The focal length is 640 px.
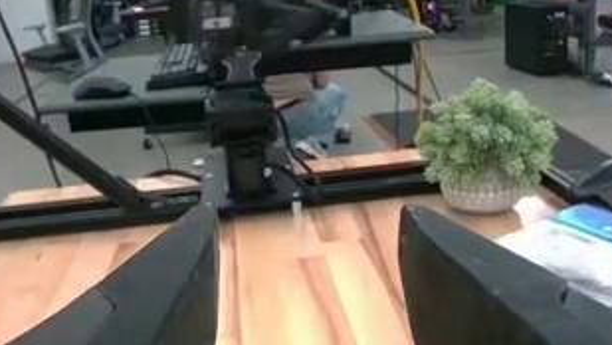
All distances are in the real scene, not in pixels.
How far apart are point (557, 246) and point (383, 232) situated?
0.732ft

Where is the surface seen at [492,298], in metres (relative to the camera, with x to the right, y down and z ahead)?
(0.021, 0.014, 0.076)

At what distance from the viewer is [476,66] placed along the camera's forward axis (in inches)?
204.69

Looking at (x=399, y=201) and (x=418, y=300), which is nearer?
(x=418, y=300)

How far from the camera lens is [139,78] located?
4.257 ft

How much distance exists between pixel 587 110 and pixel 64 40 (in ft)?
11.636

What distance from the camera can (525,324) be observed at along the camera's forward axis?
0.070 meters

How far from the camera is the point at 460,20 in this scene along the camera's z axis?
5825 millimetres

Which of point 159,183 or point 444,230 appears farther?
point 159,183

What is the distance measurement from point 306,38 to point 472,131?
0.672 ft

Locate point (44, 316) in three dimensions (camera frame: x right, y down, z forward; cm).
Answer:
(-24.8, 13.6, 60.0)

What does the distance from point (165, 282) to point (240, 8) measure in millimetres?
549

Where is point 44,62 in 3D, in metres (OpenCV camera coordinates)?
(-1.944, -0.814, 4.570)

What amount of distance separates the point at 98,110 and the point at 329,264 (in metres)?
0.710

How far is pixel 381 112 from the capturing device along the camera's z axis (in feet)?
13.455

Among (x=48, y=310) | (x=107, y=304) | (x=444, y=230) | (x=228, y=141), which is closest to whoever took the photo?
(x=107, y=304)

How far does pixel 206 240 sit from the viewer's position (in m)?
0.089

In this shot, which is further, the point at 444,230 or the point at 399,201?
the point at 399,201

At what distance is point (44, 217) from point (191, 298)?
0.777 meters

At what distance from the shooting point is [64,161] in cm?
74.5

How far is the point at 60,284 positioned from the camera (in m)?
0.656

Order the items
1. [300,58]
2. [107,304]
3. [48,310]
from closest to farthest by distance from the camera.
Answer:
[107,304], [48,310], [300,58]

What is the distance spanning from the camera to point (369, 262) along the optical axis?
2.166 feet
